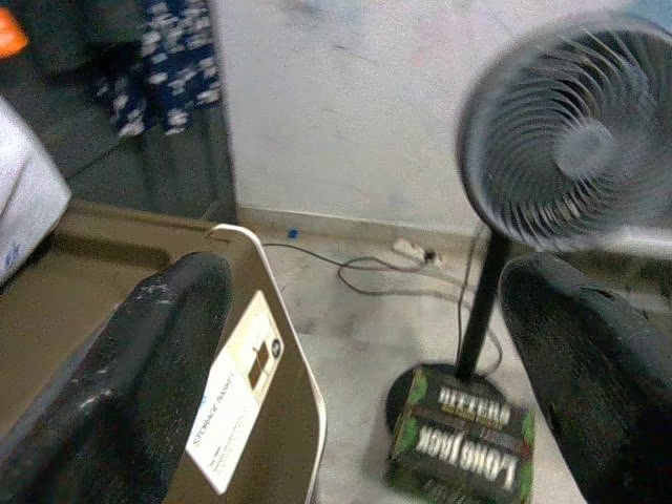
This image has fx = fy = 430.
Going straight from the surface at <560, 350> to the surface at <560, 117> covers 475 millimeters.
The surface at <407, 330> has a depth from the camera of 1127 millimeters.
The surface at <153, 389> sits 63 millimeters from the camera.
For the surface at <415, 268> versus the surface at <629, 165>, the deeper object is the surface at <415, 268>.
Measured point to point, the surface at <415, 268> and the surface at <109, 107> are 913 millimeters apart.
